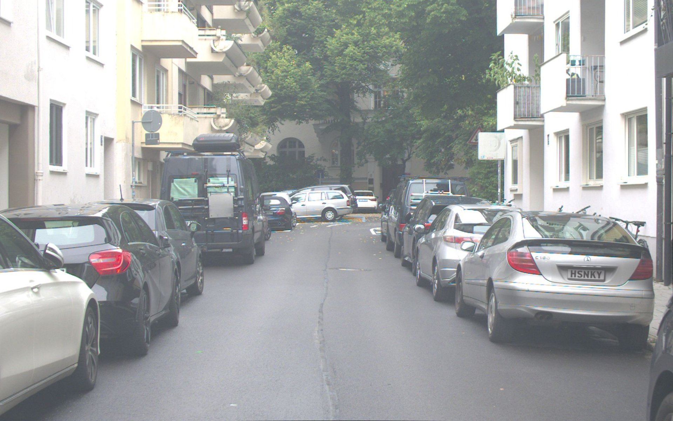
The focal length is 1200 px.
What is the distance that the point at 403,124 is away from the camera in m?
71.5

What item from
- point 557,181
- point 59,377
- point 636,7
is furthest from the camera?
point 557,181

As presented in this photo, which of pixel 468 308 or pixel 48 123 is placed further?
pixel 48 123

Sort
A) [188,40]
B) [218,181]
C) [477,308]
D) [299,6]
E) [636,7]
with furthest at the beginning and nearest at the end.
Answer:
1. [299,6]
2. [188,40]
3. [218,181]
4. [636,7]
5. [477,308]

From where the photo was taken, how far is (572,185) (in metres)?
29.5

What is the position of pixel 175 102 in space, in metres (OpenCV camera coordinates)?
(-5.17, -3.36, 39.13)

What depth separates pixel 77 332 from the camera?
8401mm

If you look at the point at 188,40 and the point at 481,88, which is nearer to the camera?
the point at 188,40

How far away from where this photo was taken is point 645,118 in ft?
75.0

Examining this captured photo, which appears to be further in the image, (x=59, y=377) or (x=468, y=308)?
(x=468, y=308)

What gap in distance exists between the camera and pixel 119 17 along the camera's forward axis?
101 feet

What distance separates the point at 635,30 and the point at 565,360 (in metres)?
12.3

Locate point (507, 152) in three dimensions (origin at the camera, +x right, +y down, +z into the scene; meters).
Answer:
(5.35, -1.66, 37.18)

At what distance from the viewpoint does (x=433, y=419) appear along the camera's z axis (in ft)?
27.4

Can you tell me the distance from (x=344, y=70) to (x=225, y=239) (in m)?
45.8

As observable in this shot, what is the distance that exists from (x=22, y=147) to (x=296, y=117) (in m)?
47.4

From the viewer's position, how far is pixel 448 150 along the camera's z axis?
68619 millimetres

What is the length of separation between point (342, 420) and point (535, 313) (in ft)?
14.7

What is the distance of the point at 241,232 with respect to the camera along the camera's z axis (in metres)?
25.2

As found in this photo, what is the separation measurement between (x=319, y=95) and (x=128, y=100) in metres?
38.3

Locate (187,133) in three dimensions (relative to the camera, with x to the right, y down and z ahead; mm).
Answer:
(-4165, -2064, 34119)

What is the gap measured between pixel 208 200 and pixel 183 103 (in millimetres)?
15427

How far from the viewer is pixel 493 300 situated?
13891mm
